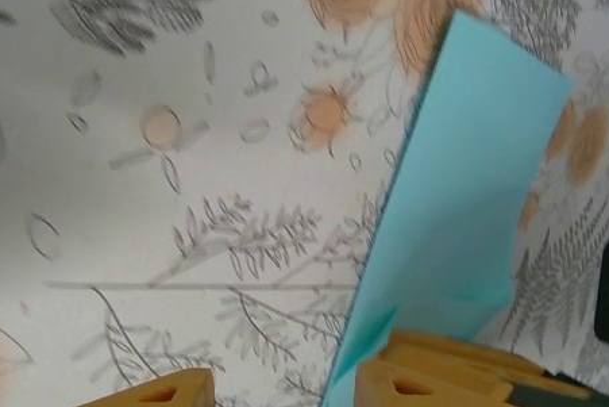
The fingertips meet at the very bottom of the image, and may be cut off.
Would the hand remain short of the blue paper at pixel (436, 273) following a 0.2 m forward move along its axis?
no
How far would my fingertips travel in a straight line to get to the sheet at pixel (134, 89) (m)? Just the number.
0.067
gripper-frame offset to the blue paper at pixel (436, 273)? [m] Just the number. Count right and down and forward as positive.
(0.061, 0.047, 0.107)
